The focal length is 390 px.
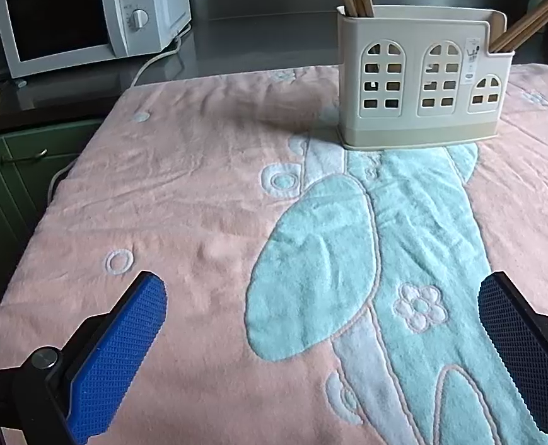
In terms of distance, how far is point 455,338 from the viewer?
0.23 meters

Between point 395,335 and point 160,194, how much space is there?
25.1 cm

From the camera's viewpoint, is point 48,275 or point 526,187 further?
point 526,187

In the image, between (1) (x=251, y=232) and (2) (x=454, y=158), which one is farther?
(2) (x=454, y=158)

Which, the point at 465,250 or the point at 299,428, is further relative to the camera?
the point at 465,250

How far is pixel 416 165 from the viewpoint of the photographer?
371mm

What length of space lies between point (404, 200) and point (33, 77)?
35.61 inches

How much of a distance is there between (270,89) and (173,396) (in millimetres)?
440

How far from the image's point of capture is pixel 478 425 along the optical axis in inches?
7.26

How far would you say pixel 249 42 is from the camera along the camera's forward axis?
0.78m

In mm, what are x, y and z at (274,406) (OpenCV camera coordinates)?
(-3, 110, 213)

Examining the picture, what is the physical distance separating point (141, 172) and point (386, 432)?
34.0 centimetres

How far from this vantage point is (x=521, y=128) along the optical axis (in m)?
0.41

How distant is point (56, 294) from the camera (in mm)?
283

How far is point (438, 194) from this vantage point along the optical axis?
1.100ft

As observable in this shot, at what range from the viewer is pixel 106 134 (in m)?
0.48

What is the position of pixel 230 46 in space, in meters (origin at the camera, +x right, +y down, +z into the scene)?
(-0.100, -0.370, 0.765)

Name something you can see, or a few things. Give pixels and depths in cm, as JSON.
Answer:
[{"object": "cream utensil holder", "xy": [424, 80], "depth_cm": 34.7}, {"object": "white microwave", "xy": [86, 11], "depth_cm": 67.3}]
